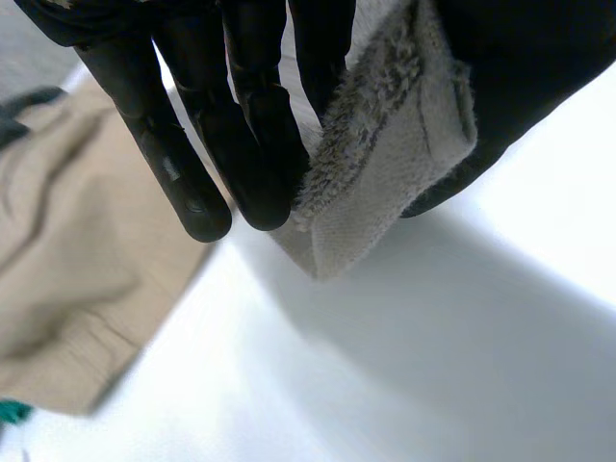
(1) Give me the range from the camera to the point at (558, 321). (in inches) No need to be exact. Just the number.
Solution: 6
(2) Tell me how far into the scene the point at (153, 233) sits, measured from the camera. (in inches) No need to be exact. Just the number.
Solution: 9
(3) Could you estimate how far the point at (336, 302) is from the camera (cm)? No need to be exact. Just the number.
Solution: 19
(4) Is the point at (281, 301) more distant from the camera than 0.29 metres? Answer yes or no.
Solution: No.
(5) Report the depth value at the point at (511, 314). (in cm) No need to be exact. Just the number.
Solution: 15
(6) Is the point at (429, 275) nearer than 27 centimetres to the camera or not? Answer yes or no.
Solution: Yes.
